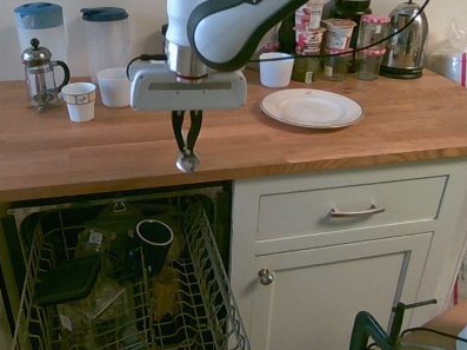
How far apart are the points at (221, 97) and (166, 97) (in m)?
0.097
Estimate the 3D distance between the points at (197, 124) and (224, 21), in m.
0.281
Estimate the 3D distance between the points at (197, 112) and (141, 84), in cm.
11.5
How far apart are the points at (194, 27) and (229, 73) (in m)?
0.181
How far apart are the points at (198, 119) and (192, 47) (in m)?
0.227
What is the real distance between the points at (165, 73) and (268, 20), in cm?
24.3
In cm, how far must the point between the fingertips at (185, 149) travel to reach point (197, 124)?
6.3
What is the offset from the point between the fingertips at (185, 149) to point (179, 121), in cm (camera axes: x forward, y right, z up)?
-4.5, -1.0, 5.0
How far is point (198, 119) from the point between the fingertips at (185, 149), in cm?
7.3
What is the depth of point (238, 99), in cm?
82.9
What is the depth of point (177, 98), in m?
0.811
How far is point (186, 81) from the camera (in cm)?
80.1
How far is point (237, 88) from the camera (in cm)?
81.8
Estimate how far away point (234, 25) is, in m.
0.603
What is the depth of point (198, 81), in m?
0.804
